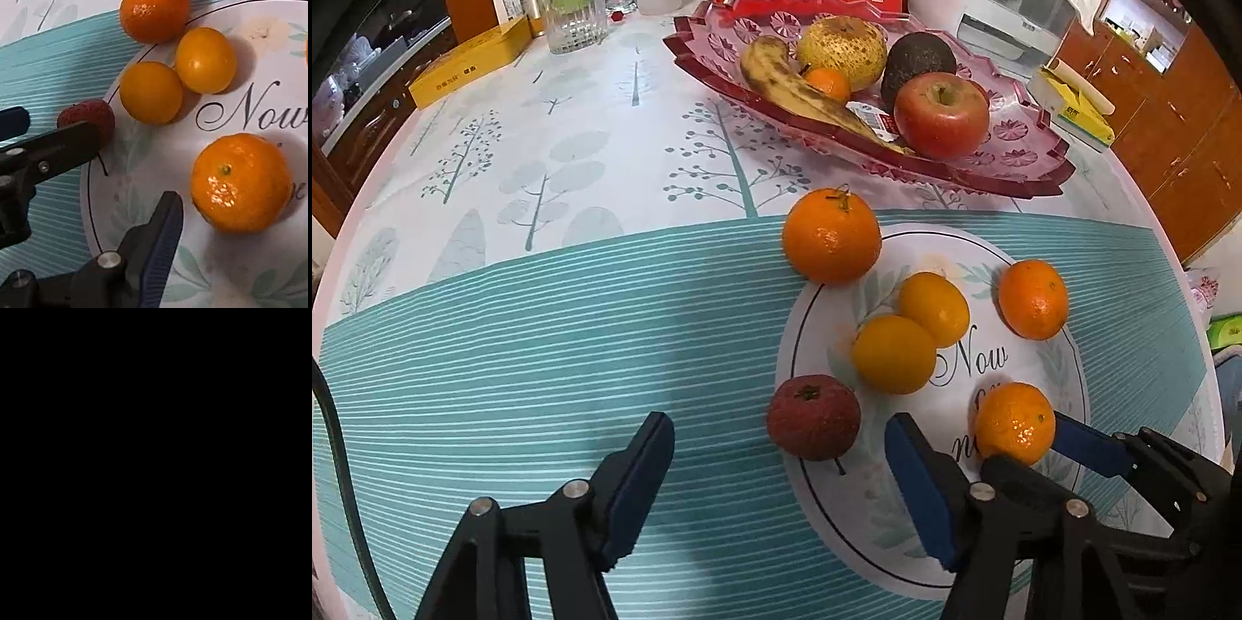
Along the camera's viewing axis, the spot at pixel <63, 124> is 6.8 in out.
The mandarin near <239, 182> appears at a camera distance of 4.2 in.
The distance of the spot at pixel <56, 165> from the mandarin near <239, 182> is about 3.0 in.
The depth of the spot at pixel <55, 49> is 10.2 in.
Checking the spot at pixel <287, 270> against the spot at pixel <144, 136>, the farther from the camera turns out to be the spot at pixel <144, 136>.
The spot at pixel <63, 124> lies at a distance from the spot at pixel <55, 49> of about 4.7 in.
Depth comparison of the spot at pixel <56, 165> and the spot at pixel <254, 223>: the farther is the spot at pixel <56, 165>.
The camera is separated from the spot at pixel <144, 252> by 3.5 in.
